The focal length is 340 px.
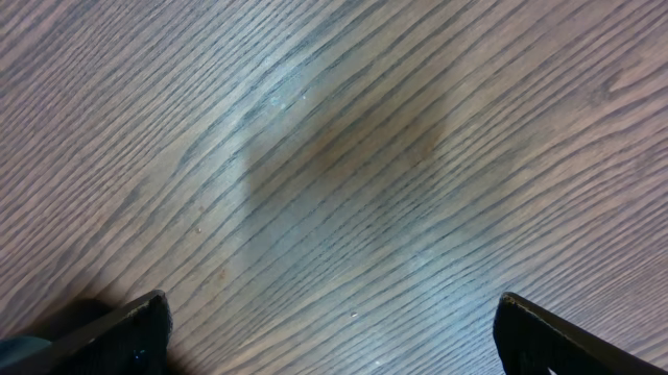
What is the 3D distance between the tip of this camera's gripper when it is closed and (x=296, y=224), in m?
0.107

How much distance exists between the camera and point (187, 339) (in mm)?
218

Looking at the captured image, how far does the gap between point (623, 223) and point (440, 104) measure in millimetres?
133

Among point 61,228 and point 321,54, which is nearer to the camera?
point 321,54

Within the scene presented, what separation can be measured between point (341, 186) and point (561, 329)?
0.134 meters

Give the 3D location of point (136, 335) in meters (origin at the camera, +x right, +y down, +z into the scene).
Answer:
(-0.046, 0.036, 0.079)

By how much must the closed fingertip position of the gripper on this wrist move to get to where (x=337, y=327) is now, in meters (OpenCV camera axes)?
(0.005, 0.056, 0.121)

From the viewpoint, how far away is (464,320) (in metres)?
0.215

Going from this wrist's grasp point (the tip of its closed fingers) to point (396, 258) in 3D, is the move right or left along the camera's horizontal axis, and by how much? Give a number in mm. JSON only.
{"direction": "right", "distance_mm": 40}

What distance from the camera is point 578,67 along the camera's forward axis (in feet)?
0.582

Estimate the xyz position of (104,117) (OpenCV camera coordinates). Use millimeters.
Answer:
(-124, -38, 184)

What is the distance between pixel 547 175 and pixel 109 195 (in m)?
0.252

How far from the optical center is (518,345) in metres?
0.083

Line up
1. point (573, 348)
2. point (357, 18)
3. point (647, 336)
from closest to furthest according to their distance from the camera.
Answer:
1. point (573, 348)
2. point (357, 18)
3. point (647, 336)

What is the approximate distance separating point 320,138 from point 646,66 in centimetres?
17.6

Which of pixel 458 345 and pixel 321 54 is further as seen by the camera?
pixel 458 345

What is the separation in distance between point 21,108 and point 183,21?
0.103m

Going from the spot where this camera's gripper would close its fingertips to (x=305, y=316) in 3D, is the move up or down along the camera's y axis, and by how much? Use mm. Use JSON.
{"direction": "down", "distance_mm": 48}

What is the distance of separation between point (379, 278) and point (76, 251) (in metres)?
0.185

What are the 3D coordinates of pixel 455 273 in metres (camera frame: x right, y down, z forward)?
(0.076, 0.054, 0.207)

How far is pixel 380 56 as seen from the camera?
0.176m

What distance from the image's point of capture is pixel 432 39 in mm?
174

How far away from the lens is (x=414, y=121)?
184mm

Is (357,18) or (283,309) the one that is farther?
(283,309)

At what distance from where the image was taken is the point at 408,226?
19.9 centimetres

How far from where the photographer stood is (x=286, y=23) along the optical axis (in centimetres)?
17.2

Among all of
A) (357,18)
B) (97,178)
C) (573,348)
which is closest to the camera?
(573,348)
